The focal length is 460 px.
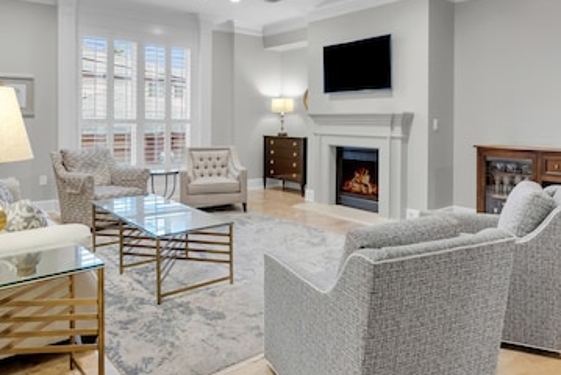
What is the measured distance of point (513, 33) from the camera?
15.9 ft

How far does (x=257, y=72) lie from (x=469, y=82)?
349 centimetres

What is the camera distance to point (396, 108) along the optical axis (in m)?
5.41

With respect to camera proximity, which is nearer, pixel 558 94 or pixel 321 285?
pixel 321 285

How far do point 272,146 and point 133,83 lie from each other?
2.48 metres

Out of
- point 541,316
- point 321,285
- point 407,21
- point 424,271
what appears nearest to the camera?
point 424,271

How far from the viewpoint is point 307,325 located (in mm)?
1804

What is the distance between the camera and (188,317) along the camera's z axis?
2783 millimetres

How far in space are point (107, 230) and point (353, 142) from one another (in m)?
3.13

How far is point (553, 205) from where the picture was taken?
7.88 ft

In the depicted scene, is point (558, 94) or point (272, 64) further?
point (272, 64)

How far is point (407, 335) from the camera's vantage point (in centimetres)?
151

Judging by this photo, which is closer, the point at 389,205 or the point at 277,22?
the point at 389,205

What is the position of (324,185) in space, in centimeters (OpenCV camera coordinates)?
(59, -6, 635)

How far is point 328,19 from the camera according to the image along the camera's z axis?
601 cm

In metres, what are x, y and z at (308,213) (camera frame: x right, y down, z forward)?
(0.35, 0.30, 5.85)

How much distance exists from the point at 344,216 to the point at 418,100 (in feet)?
5.38

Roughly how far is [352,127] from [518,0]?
2.27 meters

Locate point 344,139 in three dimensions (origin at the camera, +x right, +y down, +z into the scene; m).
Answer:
(0.83, -0.64, 5.98)

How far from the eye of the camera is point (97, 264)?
1.87m

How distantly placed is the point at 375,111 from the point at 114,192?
3188 mm

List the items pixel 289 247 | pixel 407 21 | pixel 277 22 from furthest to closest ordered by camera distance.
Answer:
pixel 277 22 → pixel 407 21 → pixel 289 247

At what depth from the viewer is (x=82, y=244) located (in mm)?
2328
